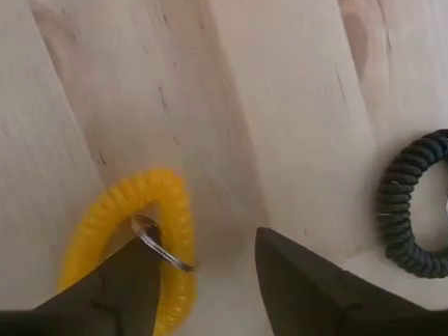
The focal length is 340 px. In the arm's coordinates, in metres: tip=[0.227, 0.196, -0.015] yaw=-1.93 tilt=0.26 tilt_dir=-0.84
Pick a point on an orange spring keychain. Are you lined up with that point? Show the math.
Orange spring keychain: pixel (177, 226)
Where the gripper would land: (207, 237)
Offset right in the picture ≈ -0.012 m
Offset up in the picture ≈ 0.008 m
Picture right, in the arm's axes = (cos(yaw), sin(yaw)) = (cos(-1.93), sin(-1.93)) = (-0.352, -0.936)
Picture up, in the arm's axes = (-sin(yaw), cos(yaw)) = (0.936, -0.352)
Move = offset right * picture right + offset up * picture up = -0.012 * (-0.352, -0.936) + 0.008 * (0.936, -0.352) = (0.012, 0.008) m
Goal = tip + move = (0.227, 0.196) + (0.012, 0.008) = (0.239, 0.204) m
Length of the move = sqrt(0.012^2 + 0.008^2) = 0.014 m
Lined up (within 0.02 m)? 0.014 < 0.02, so yes
